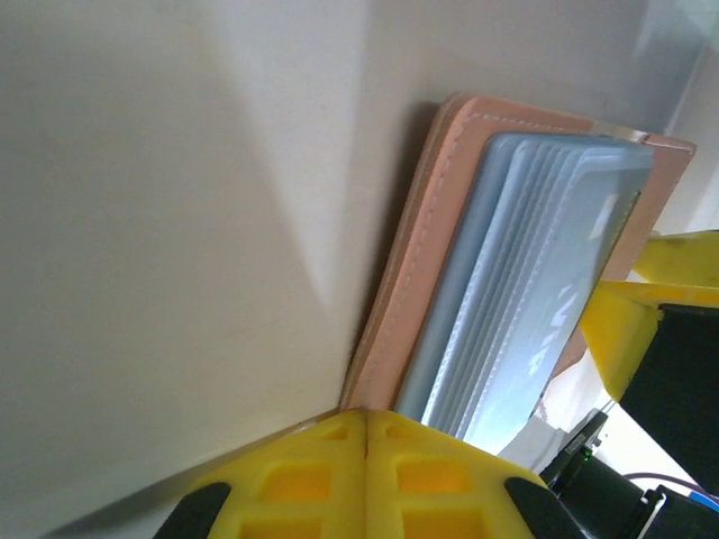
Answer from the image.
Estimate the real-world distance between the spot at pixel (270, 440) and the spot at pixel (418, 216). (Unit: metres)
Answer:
0.046m
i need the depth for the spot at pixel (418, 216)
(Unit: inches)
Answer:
2.8in
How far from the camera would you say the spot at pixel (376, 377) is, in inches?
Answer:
3.4in
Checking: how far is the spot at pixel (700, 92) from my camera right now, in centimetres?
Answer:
16.8cm
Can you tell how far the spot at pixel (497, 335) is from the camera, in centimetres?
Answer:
9.3cm
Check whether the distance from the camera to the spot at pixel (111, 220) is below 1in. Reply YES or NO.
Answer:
NO
